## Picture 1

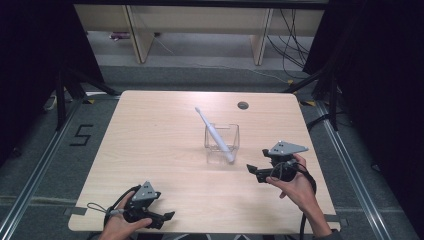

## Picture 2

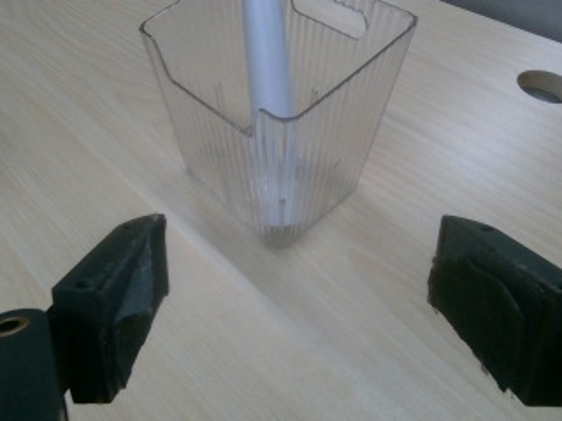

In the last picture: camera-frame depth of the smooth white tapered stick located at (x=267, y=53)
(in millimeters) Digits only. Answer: 205
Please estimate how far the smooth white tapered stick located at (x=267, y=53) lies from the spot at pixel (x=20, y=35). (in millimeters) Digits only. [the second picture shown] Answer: 333
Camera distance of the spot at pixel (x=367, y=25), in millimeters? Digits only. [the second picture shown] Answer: 200
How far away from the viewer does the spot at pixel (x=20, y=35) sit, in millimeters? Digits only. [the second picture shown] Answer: 383
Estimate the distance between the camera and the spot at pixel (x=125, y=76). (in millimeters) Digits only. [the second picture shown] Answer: 343
